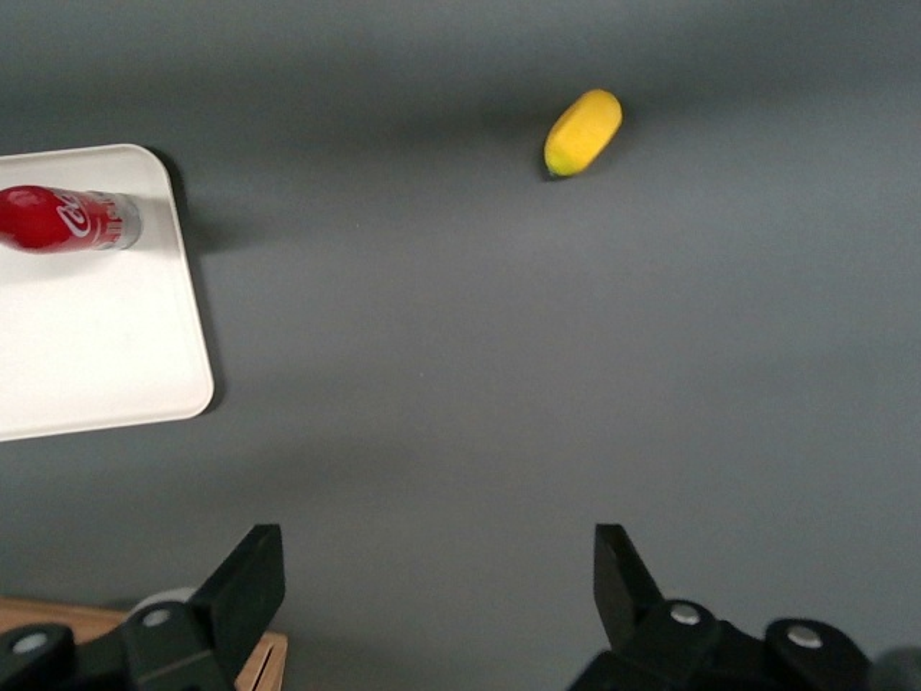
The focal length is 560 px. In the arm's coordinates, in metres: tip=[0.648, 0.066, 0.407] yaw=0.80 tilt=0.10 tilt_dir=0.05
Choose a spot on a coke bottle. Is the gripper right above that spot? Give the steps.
Coke bottle: at (65, 219)
Where the gripper would land: (430, 320)
Error right in the picture: about -0.276 m
Error up in the picture: about 0.102 m
Picture right, in the arm's axes = (cos(yaw), sin(yaw)) = (cos(0.80), sin(0.80)) = (0.697, 0.717)
Picture up, in the arm's axes = (-sin(yaw), cos(yaw)) = (-0.717, 0.697)
Move = error right * picture right + error up * picture up = -0.276 * (0.697, 0.717) + 0.102 * (-0.717, 0.697) = (-0.266, -0.127) m
Target = tip + move = (0.648, 0.066) + (-0.266, -0.127) = (0.382, -0.061) m
Distance to move = sqrt((-0.266)^2 + (-0.127)^2) = 0.295 m
Lined up (within 0.02 m)? 0.295 >= 0.02, so no
